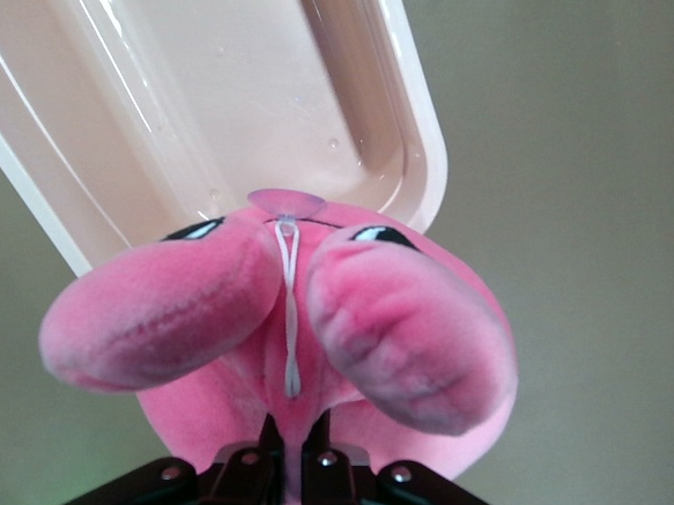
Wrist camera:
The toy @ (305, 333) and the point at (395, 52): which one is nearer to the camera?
toy @ (305, 333)
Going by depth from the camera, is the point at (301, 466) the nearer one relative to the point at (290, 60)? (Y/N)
Y
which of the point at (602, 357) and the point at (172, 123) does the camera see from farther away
point at (602, 357)
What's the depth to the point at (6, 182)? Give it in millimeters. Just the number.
390
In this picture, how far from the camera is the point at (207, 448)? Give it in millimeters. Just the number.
149
